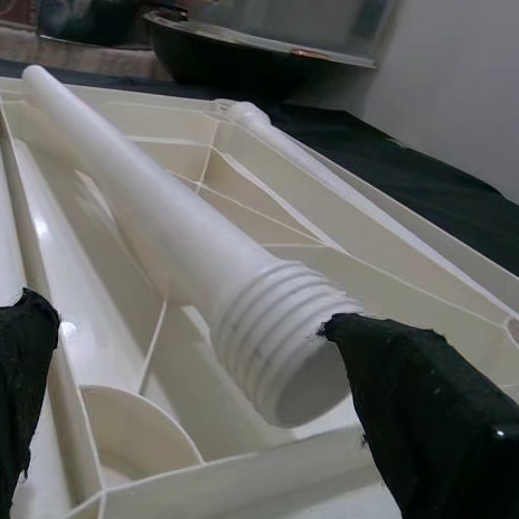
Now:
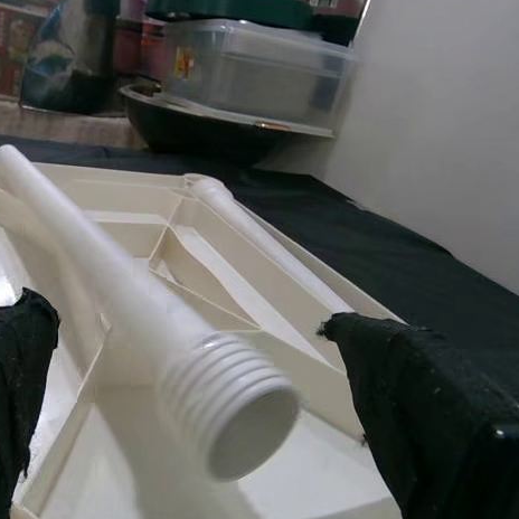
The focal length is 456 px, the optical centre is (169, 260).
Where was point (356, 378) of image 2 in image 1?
on the gripper
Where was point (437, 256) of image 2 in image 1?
[486, 194]
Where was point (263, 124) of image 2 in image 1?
[300, 52]
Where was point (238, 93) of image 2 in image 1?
[274, 17]
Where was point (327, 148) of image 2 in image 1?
[367, 80]
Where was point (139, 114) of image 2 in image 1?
[165, 43]
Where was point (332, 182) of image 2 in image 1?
[370, 119]
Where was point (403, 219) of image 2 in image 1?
[447, 157]
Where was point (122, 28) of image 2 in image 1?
out of view
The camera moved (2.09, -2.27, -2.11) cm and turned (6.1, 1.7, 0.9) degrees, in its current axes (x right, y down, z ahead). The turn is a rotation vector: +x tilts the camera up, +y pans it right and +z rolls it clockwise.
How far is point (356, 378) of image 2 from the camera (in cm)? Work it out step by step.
In image 1: it moves with the camera, so can't triangulate
Depth by eye: about 9.5 cm
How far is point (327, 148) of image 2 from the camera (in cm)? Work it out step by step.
In image 1: (367, 80)
Lens distortion: small
Without the rotation = (367, 80) rotated by (-6.1, -1.7, -0.9) degrees = (342, 133)
Shift in x = 342 - 327 = 15 px
Pixels from centre = 342 - 169 = 173 px
Depth = (focal length * move right - pixels from centre * move ahead) / shift = (456 * 2.09 - 173 * (-2.11)) / 15 = (953.04 - (-365.03)) / 15 = 1318.07 / 15 = 87.9 cm
